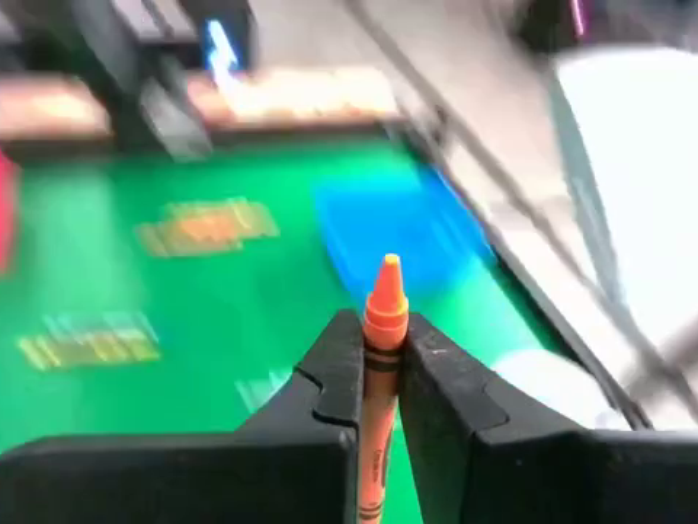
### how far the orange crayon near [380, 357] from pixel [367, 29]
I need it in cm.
It comes to 348.4 centimeters.

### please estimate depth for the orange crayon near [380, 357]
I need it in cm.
9.3 centimeters, roughly.

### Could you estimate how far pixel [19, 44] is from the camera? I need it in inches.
I'd estimate 8.6 inches.

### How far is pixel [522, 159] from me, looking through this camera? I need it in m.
Roughly 2.351 meters from the viewpoint.

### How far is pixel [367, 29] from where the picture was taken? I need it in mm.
About 3189 millimeters.

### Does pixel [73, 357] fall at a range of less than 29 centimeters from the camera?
nope

